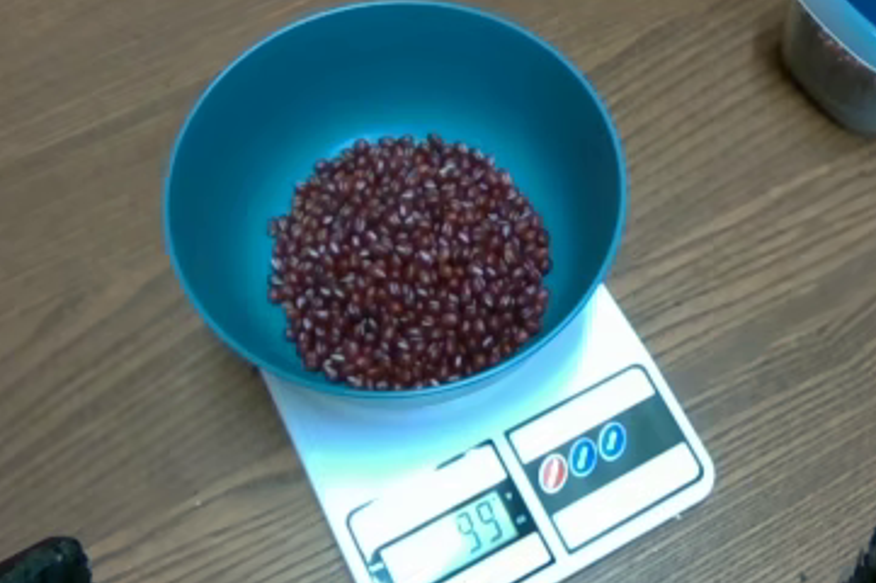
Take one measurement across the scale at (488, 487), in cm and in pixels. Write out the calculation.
True span: about 15.2 cm
Edges: (331, 523), (656, 369)
Span in the image = sqrt((656 - 331)^2 + (523 - 369)^2) = 360 px
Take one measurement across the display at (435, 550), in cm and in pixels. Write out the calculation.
True span: about 5.3 cm
Edges: (391, 575), (508, 512)
Span in the image = sqrt((508 - 391)^2 + (575 - 512)^2) = 133 px
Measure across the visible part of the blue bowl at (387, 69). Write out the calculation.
True span: about 16.8 cm
Edges: (166, 200), (624, 200)
Span in the image = 624 - 166 = 458 px
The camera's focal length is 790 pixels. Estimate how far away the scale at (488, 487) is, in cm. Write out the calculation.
Depth = focal length * true span / span in the image = 790 * 15.2 / 360 = 33.4 cm
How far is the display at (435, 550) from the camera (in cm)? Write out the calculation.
Depth = focal length * true span / span in the image = 790 * 5.3 / 133 = 31.5 cm
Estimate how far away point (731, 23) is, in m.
0.455
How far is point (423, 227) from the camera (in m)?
0.337
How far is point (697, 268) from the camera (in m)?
0.390
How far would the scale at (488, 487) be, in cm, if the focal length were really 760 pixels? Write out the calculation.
Depth = focal length * true span / span in the image = 760 * 15.2 / 360 = 32.1 cm
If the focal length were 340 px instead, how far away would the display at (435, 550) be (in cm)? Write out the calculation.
Depth = focal length * true span / span in the image = 340 * 5.3 / 133 = 13.5 cm
